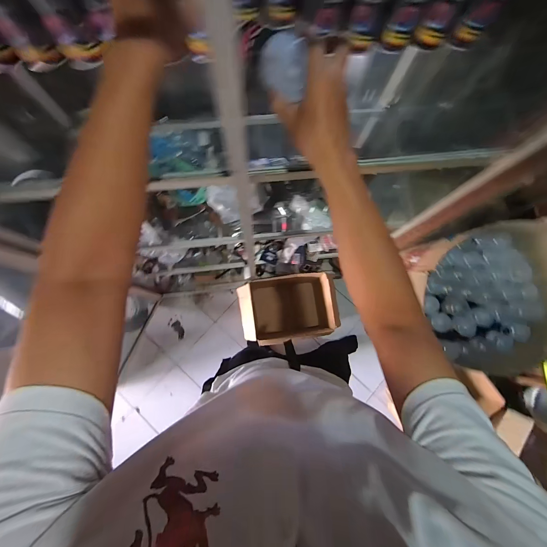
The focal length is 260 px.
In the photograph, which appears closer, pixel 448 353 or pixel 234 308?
pixel 448 353

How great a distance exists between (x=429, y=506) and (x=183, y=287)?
131.0 cm

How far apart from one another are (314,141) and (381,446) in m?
0.360

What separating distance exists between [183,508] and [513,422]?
63.80 inches

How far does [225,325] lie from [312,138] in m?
1.340

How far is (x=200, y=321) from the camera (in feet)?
4.949

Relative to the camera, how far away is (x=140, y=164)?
10.94 inches

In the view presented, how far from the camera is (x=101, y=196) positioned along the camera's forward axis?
0.806 feet

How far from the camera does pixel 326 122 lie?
0.994 feet

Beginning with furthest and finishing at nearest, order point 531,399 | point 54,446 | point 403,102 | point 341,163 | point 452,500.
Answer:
1. point 531,399
2. point 403,102
3. point 341,163
4. point 452,500
5. point 54,446

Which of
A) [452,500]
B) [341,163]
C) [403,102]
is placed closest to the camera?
[452,500]

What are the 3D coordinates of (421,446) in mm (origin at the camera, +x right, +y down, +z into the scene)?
(139, 163, 243)

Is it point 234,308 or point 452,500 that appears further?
point 234,308

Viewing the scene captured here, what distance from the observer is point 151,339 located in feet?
4.788

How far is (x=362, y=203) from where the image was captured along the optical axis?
31.7 cm

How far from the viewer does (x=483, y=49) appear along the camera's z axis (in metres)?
0.642

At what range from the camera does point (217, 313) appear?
59.39 inches

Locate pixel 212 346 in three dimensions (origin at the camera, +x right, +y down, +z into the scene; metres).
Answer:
(-0.358, 0.428, 1.517)

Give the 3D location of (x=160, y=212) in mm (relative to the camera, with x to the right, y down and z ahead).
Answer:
(-429, -232, 976)

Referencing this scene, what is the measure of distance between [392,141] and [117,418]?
1.809 meters

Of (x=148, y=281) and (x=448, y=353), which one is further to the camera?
(x=148, y=281)

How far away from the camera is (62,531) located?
15.3 centimetres

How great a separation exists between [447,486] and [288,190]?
3.117ft
